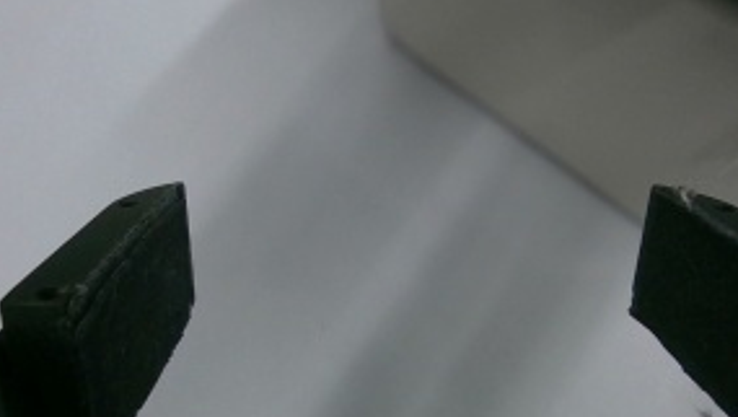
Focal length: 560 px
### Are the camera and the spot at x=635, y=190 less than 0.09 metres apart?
no

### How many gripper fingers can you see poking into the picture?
Two

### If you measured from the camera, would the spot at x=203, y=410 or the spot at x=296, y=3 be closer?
the spot at x=203, y=410

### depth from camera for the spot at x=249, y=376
0.199 metres

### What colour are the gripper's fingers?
Very dark, nearly black

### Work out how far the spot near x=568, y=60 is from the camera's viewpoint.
0.160 metres

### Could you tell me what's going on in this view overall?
The dark gripper fingers are held open over a pale, smooth surface with soft shadows running diagonally across it. A plain beige-grey shape with a rounded corner fills the upper right. Nothing is held between the fingers.

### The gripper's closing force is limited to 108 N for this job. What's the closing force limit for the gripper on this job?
The closing force is limited to 108 N.

